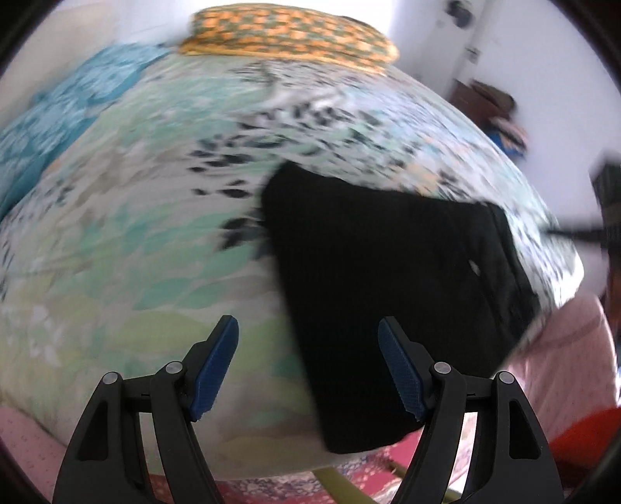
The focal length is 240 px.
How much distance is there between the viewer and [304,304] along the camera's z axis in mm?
215

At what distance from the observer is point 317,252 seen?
242 millimetres

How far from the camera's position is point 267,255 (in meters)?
0.24

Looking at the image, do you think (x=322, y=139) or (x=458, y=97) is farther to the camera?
(x=458, y=97)

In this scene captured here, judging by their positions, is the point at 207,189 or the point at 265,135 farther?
the point at 265,135

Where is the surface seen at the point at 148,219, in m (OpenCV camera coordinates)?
(-0.194, -0.045, 0.244)

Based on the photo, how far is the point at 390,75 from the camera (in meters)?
0.93

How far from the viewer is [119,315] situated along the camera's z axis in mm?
174

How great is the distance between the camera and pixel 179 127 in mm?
371

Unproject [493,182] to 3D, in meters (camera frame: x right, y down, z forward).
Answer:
(0.522, -0.207, 0.492)

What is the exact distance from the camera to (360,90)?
2.083ft

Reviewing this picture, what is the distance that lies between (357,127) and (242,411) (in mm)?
537

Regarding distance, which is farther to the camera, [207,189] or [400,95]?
[400,95]

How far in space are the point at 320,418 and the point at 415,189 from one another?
1.199 ft

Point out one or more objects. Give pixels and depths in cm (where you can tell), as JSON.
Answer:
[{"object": "orange patterned pillow", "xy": [287, 35]}, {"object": "black pants", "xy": [388, 271]}, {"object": "floral bedspread", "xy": [136, 232], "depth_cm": 23.1}, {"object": "teal pillow", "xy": [58, 116]}, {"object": "pink sheet", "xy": [562, 349]}]

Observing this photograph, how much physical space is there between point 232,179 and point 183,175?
7.9 centimetres

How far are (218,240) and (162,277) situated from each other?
2.85 inches

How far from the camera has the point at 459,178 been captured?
1.434ft
